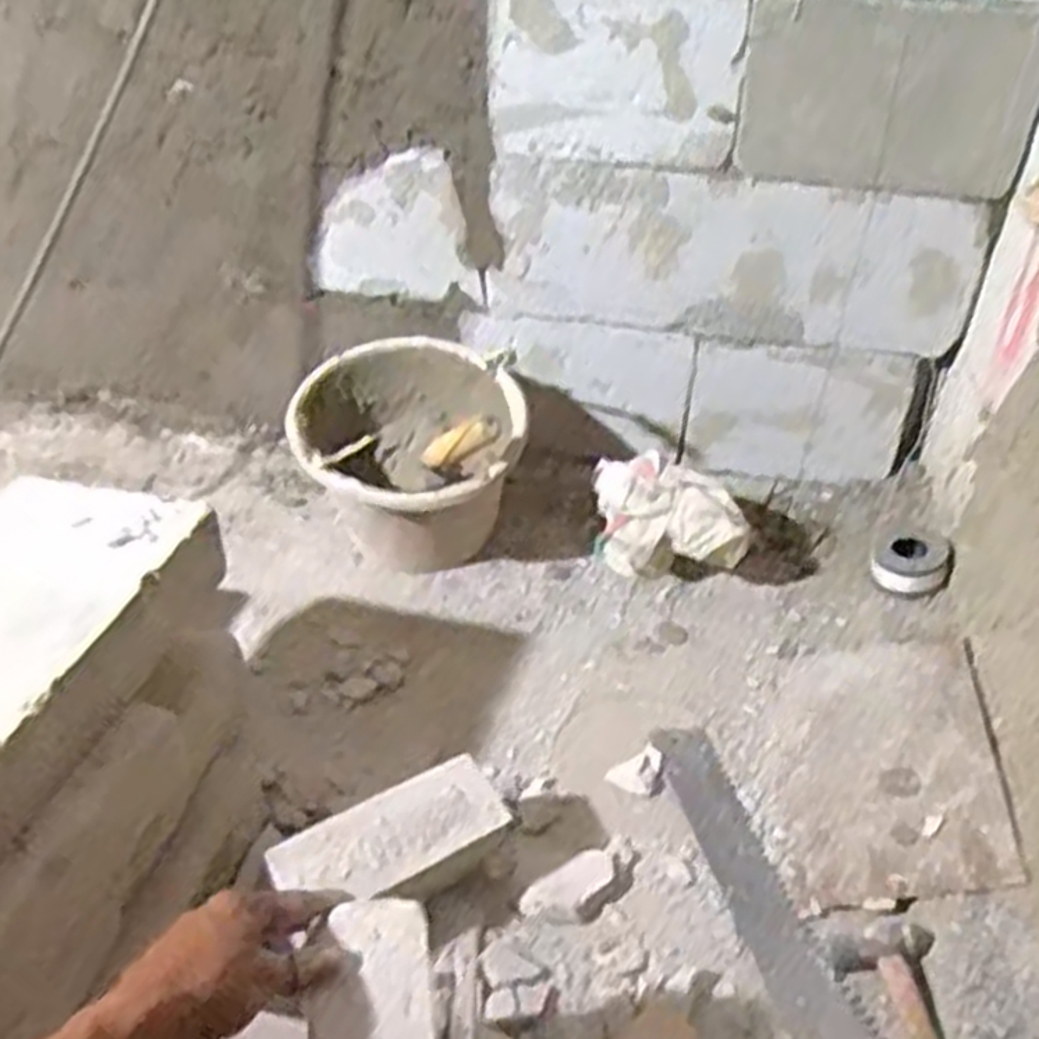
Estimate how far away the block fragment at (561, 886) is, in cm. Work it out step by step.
Endpoints: (521, 914), (614, 856)
True size ≈ 9.9 cm
Apparent size = √((614 - 521)² + (914 - 856)²) = 110 px
Focal length ≈ 1070 px
Distance = focal length · true size / apparent size = 1070 · 9.9 / 110 = 96.3 cm
